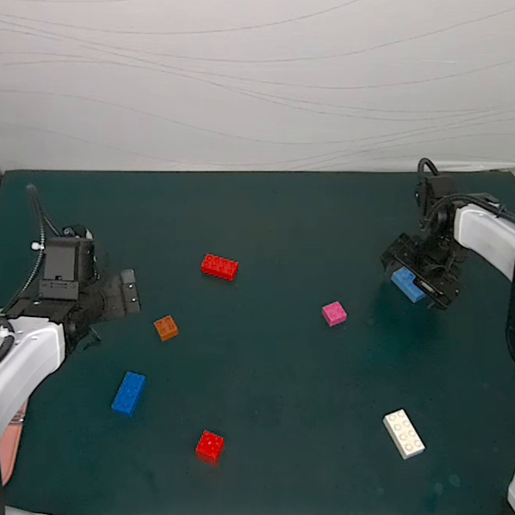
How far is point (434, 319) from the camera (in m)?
1.012
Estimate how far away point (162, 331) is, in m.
0.971
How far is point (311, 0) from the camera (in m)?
0.975
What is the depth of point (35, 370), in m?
0.577
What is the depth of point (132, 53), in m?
1.065
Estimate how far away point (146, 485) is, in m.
0.832
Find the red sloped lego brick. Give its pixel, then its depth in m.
(224, 268), 1.065 m
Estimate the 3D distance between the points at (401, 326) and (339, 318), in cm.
12.4
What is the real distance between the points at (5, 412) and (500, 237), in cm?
57.9
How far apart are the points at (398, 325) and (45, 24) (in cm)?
83.4
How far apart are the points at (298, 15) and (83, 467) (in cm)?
81.8
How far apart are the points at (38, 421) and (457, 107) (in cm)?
98.5
